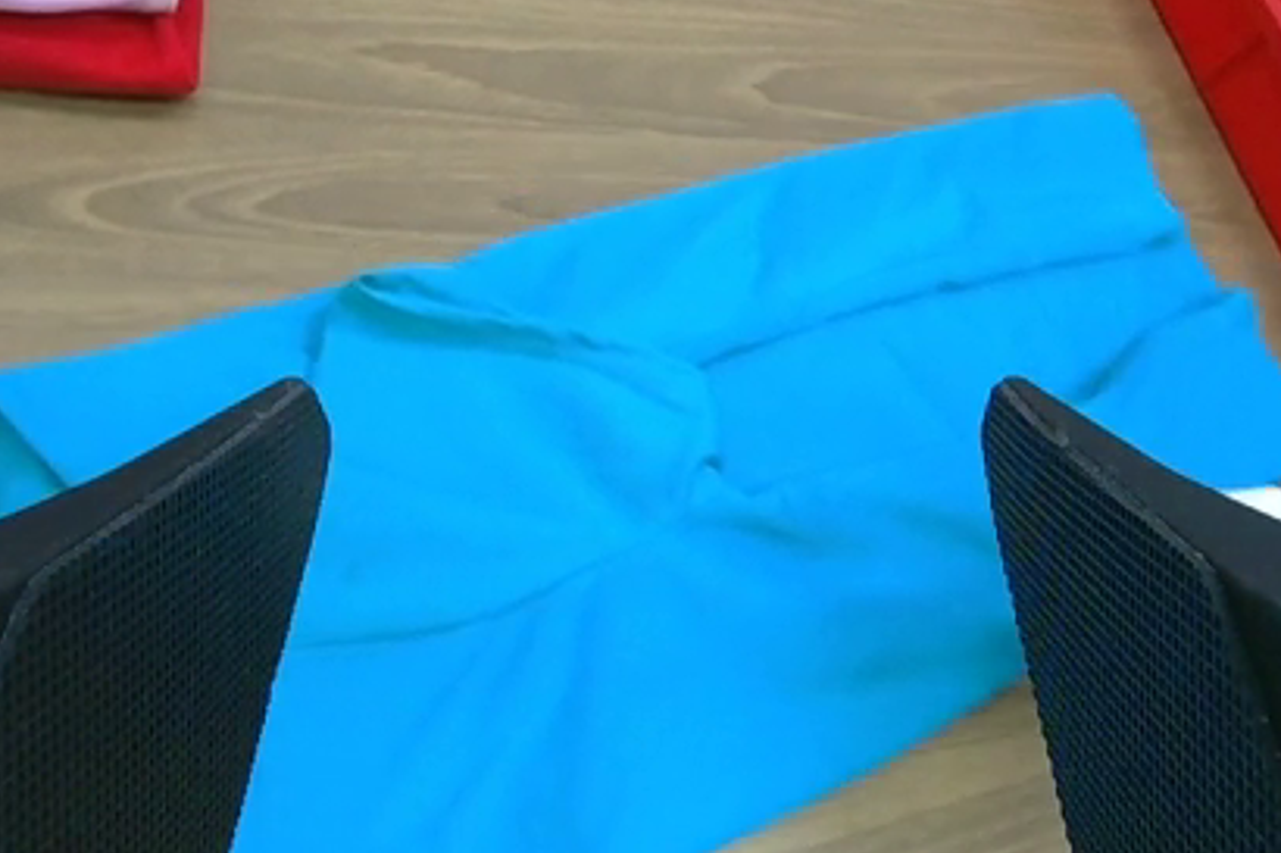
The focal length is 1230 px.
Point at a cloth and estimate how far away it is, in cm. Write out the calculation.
Position in the image: (651, 563)
Opposite edges: (589, 218), (750, 828)
Apparent size = sqrt((750 - 589)^2 + (828 - 218)^2) = 631 px
Real size ≈ 23.6 cm
Distance from the camera = focal length * real size / apparent size = 1230 * 23.6 / 631 = 46.0 cm
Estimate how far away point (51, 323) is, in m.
0.399
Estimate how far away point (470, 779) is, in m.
0.376
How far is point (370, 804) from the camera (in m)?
0.360
